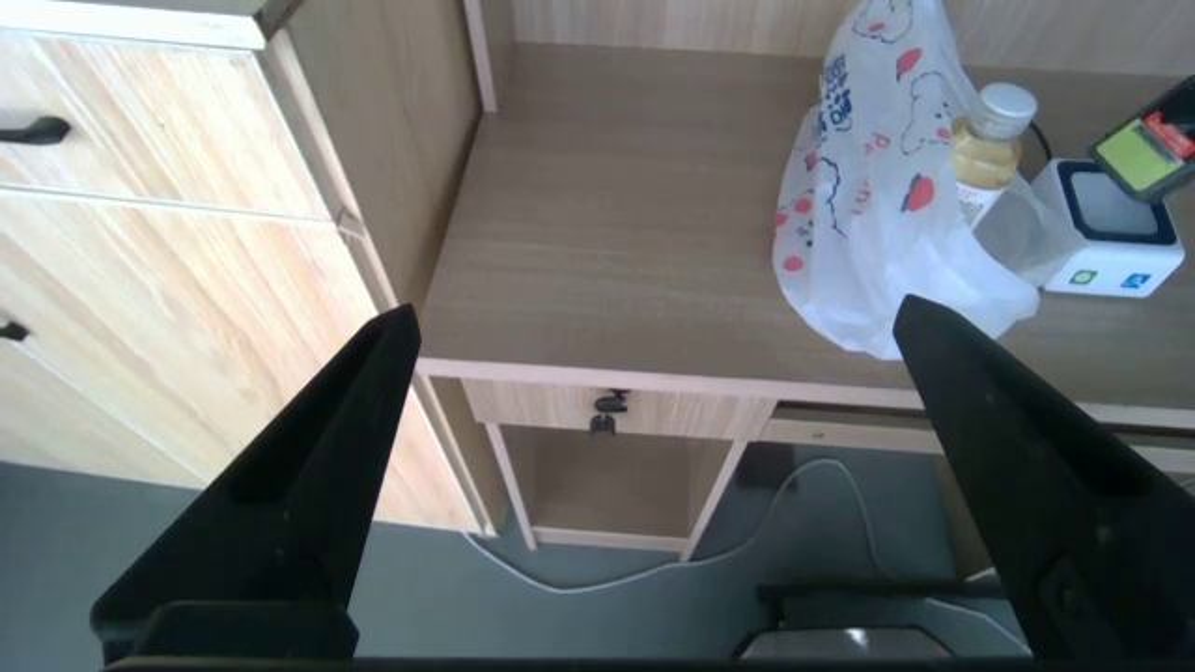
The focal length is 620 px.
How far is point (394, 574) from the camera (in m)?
1.10
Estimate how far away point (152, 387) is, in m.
0.73
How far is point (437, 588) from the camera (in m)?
1.09
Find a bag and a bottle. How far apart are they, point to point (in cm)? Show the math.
Bag: pixel (878, 243), depth ≈ 46.9 cm
Bottle: pixel (990, 129), depth ≈ 43.3 cm
Gap across the image ≈ 9.9 cm
Depth gap = 46.9 − 43.3 = 3.6 cm
Straight-line distance = √(gap across the image² + depth gap²) = √(9.9² + 3.6²) = 10.5 cm
